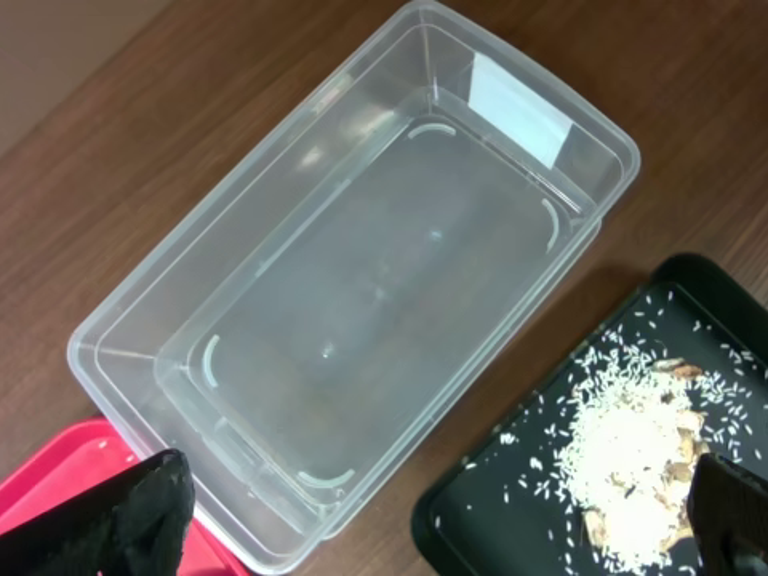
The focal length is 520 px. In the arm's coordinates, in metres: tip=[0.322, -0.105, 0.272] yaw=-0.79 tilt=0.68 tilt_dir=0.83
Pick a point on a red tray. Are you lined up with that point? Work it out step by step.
Red tray: at (87, 455)
Going straight down, the gripper lands at: (455, 436)
Gap right in the image ≈ -0.271 m
Gap up in the image ≈ -0.018 m
Image right, in the arm's axes = (cos(yaw), sin(yaw)) = (cos(-0.79), sin(-0.79)) = (0.704, -0.710)
Image up, in the arm's axes = (-sin(yaw), cos(yaw)) = (0.710, 0.704)
Move = gap right × image right + gap up × image up = -0.271 × (0.704, -0.710) + (-0.018) × (0.710, 0.704) = (-0.204, 0.180) m
Target = tip + move = (0.322, -0.105) + (-0.204, 0.180) = (0.118, 0.075) m
Distance to move = √((-0.204)² + 0.180²) = 0.272 m
Lined up (within 0.02 m)? 0.272 ≥ 0.02, so no
